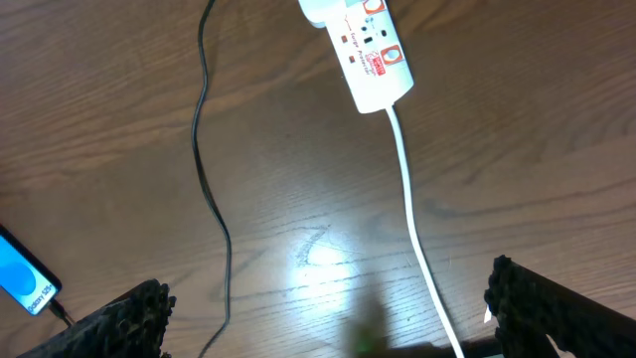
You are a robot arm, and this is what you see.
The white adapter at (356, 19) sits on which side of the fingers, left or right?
Right.
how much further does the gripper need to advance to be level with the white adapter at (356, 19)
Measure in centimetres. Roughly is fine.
About 29cm.
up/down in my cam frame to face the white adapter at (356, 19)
Up.
